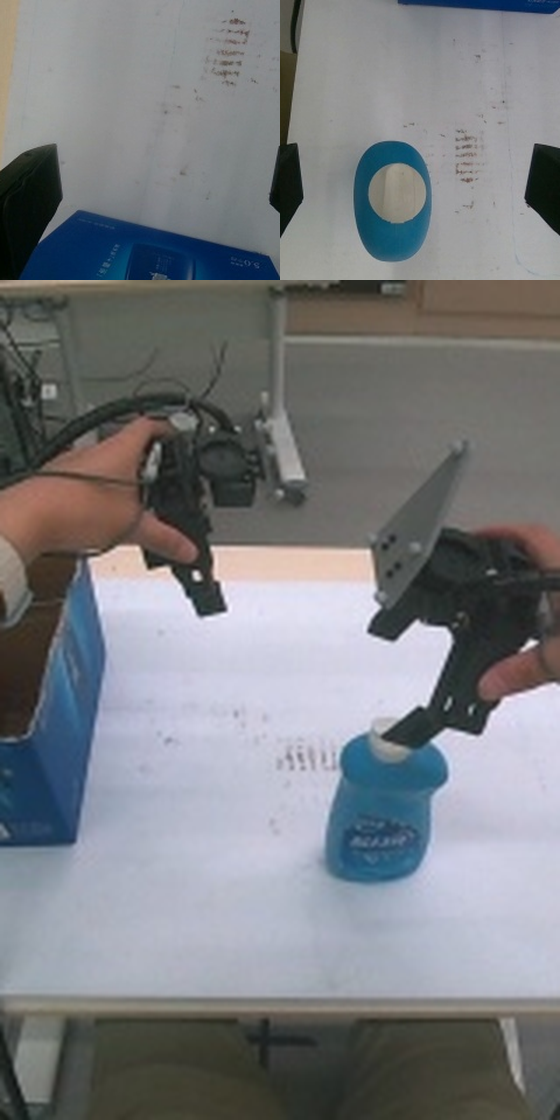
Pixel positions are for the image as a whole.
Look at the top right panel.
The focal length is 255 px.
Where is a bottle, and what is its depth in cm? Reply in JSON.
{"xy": [393, 245], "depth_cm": 16.5}
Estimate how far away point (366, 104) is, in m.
0.347
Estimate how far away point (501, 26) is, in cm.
38.2
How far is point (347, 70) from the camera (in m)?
0.354
